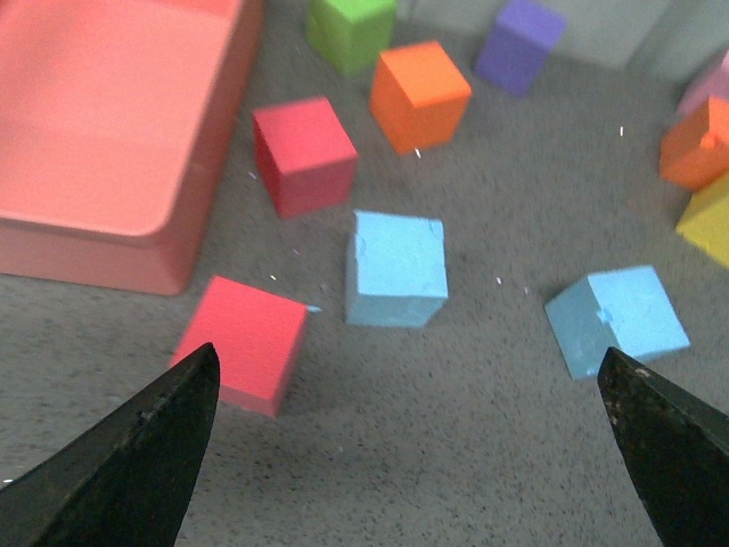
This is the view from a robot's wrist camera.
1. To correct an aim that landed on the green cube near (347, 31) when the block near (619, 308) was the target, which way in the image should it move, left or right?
right
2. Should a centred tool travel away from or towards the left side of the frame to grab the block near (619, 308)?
away from
